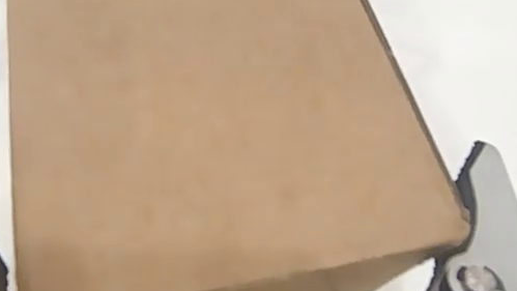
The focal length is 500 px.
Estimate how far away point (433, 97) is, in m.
0.201
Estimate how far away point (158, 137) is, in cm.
10.7
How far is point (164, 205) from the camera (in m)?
0.100
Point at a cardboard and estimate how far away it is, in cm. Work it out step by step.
Pixel: (225, 158)
Edges: (12, 166), (404, 83)
Size in pixels = √((404 − 12)² + (166 − 83)²) = 401 px
Actual size ≈ 8.7 cm
Distance = focal length × actual size ÷ size in pixels = 500 × 8.7 ÷ 401 = 10.8 cm
